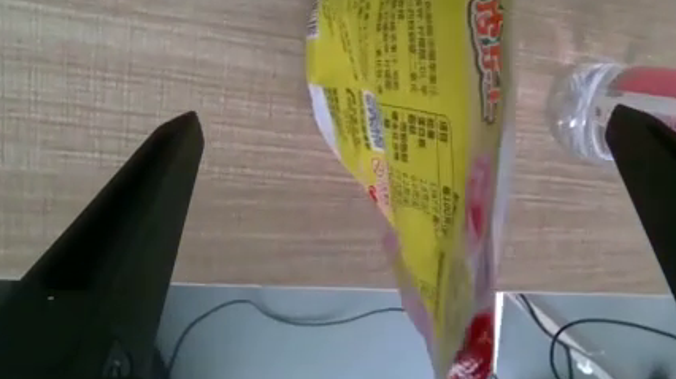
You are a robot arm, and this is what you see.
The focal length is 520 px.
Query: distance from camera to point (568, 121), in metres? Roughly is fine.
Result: 0.29 metres.
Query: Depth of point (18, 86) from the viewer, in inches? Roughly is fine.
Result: 10 inches.
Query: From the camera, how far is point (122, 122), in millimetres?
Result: 260 millimetres.
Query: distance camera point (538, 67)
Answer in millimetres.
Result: 297 millimetres.
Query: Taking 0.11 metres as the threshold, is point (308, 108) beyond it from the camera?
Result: Yes.
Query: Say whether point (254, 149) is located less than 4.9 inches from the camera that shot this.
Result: No.
